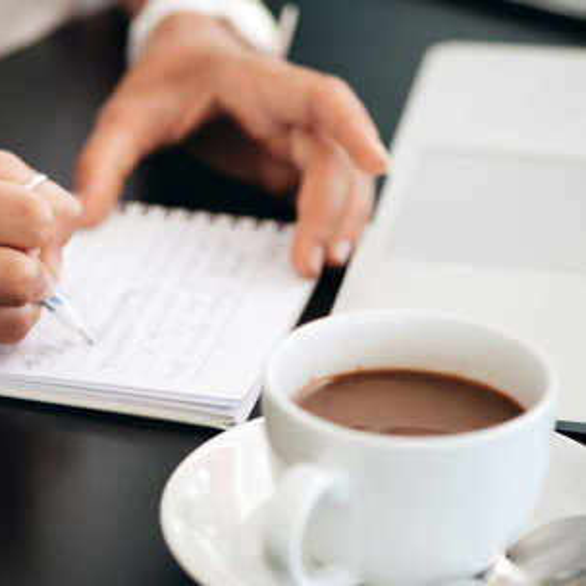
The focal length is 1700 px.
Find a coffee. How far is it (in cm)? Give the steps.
Position in the image: (407, 401)
Edge pixels: (295, 398), (523, 409)
Apparent size = sqrt((523 - 295)**2 + (409 - 398)**2) = 228 px
Physical size ~ 6.2 cm
Distance = focal length * physical size / apparent size = 1700 * 6.2 / 228 = 46.2 cm
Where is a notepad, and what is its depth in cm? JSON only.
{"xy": [122, 290], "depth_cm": 61.1}
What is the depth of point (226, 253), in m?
0.636
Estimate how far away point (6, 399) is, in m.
0.546
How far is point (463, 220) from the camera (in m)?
0.638
